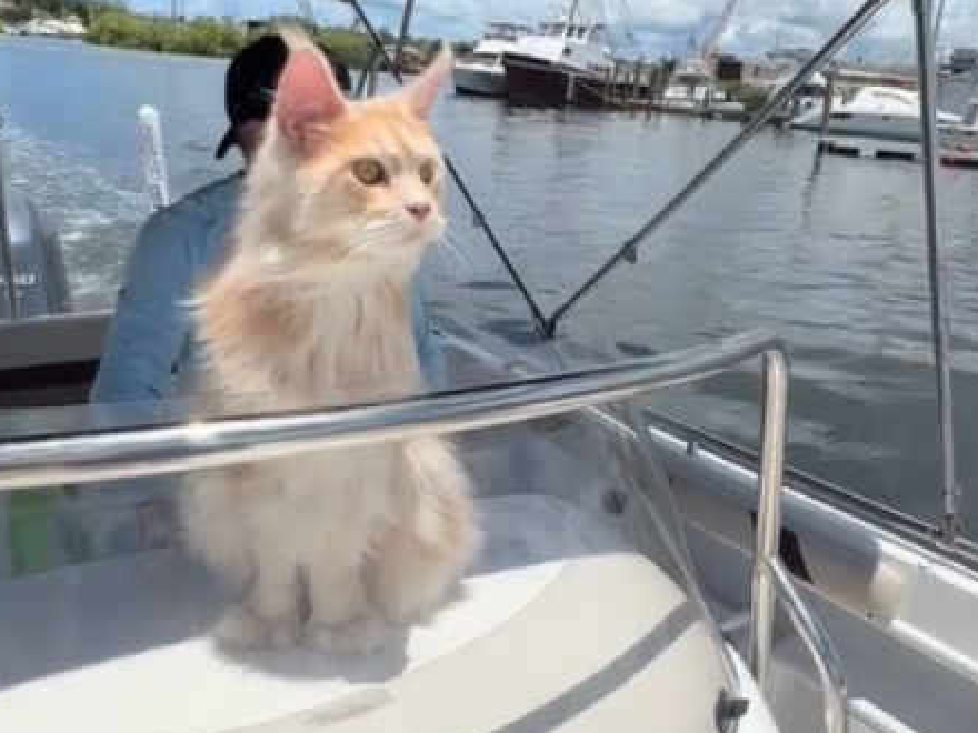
Q: What is the direct line distance between the black cap @ x=261, y=83 and the outboard motor @ x=21, y=249 (m)? Leave out the unit.
A: 1.91
Q: The length of the black cap @ x=261, y=83 is what (m)? Leave out the unit.
A: 0.30
Q: Which of the outboard motor @ x=21, y=249 and the black cap @ x=261, y=83 is at the front, depth-wise?
A: black cap
